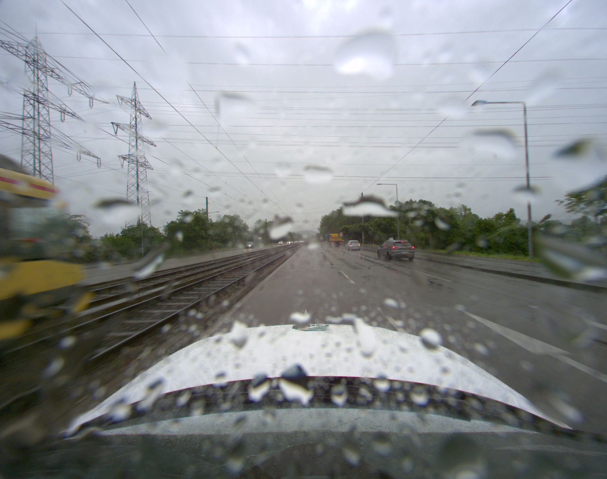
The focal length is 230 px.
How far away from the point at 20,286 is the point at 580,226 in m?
23.2

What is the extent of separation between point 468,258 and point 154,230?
34773mm

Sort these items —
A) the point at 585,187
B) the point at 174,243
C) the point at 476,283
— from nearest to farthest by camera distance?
the point at 476,283, the point at 585,187, the point at 174,243

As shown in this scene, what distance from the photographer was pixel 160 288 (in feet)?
28.7

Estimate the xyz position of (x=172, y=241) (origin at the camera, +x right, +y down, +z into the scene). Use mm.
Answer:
(-22747, 639, 38057)

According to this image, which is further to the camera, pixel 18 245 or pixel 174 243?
pixel 174 243

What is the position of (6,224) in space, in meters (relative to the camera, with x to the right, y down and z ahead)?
(-5.28, -0.24, 3.98)

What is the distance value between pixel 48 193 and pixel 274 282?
609 centimetres

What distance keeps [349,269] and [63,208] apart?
419 inches

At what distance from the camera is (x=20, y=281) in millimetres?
4227

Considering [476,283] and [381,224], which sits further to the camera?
[381,224]

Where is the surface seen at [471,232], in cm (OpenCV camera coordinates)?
(1474, -52, 2048)

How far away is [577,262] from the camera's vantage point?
381 inches

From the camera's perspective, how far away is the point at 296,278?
9.18 m

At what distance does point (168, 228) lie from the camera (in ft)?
126

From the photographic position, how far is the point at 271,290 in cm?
705

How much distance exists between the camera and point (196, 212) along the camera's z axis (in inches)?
1662

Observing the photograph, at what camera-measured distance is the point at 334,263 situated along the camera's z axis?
14.9m

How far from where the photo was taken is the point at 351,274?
391 inches

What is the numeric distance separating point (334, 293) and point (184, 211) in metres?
43.1

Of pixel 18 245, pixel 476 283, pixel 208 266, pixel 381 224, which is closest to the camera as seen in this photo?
pixel 18 245

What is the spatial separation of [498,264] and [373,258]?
7.62 m

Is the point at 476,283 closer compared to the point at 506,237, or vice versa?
the point at 476,283
